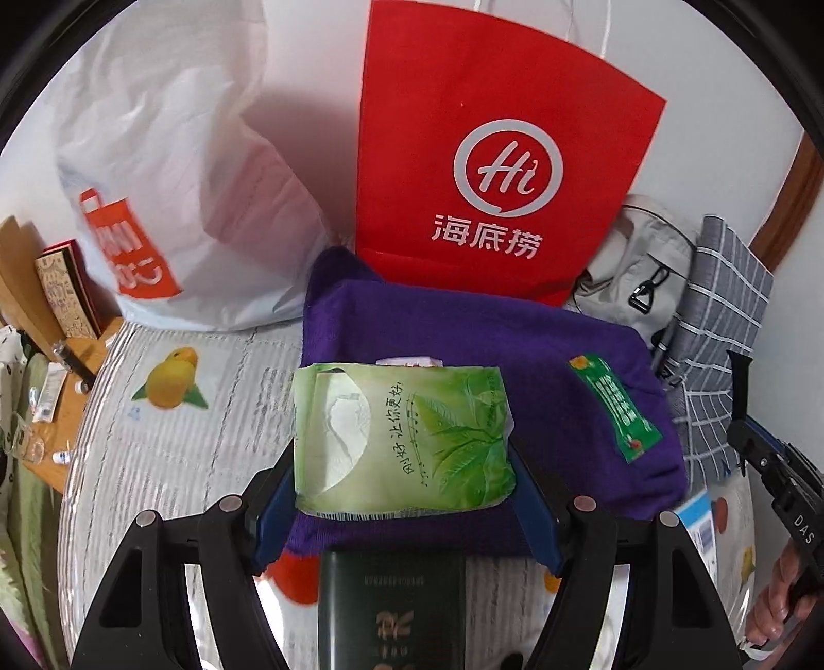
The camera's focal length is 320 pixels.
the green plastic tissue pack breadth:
0.049 meters
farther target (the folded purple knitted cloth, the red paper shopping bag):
the folded purple knitted cloth
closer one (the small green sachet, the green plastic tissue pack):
the green plastic tissue pack
